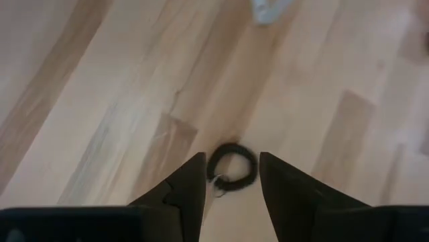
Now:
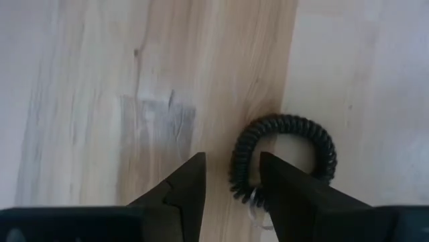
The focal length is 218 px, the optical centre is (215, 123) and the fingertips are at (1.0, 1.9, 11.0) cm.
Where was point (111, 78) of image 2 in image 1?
[160, 101]
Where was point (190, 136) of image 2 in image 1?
[190, 145]
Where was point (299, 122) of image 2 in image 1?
[246, 150]
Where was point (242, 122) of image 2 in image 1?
[218, 143]
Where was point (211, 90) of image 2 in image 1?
[208, 123]
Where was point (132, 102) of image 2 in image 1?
[166, 117]
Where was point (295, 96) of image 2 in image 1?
[250, 136]
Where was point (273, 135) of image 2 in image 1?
[232, 154]
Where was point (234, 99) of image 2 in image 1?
[219, 129]
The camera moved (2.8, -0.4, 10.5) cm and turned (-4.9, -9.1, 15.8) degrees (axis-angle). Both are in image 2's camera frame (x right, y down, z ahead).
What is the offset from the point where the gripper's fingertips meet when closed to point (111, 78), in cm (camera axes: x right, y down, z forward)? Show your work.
In image 1: (160, 101)
Lens distortion: small
Without the rotation = (160, 101) rotated by (4.9, 9.1, -15.8) degrees = (189, 94)
Disparity in x = 189 - 111 = 78 px
Pixels from centre = 189 - 215 = -26 px
Depth = (focal length · move right - pixels from centre · move ahead) / disparity = (218 · 2.8 - (-26) · 10.5) / 78 = (610.4 - (-273)) / 78 = 883.4 / 78 = 11.3 cm
Right of the camera = (x - centre x) · depth / focal length = (111 - 215) · 11.3 / 218 = -5.4 cm
Down from the camera = (y - centre y) · depth / focal length = (78 - 123) · 11.3 / 218 = -2.3 cm
From the fingertips = (right, down, depth) - fingertips = (-5.4, -2.3, 11.3) - (1.0, 1.9, 11.0) = (-6.4, -4.2, 0.3) cm
Between the fingers? no
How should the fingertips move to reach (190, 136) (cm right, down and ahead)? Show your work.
In image 1: (190, 145)
Lens distortion: small
Without the rotation = (190, 145) rotated by (4.9, 9.1, -15.8) degrees = (229, 128)
Disparity in x = 229 - 190 = 39 px
Pixels from centre = 229 - 215 = 14 px
Depth = (focal length · move right - pixels from centre · move ahead) / disparity = (218 · 2.8 - 14 · 10.5) / 39 = (610.4 - 147) / 39 = 463.4 / 39 = 11.9 cm
Right of the camera = (x - centre x) · depth / focal length = (190 - 215) · 11.9 / 218 = -1.4 cm
Down from the camera = (y - centre y) · depth / focal length = (136 - 123) · 11.9 / 218 = 0.7 cm
From the fingertips = (right, down, depth) - fingertips = (-1.4, 0.7, 11.9) - (1.0, 1.9, 11.0) = (-2.4, -1.2, 0.9) cm
Between the fingers? maybe
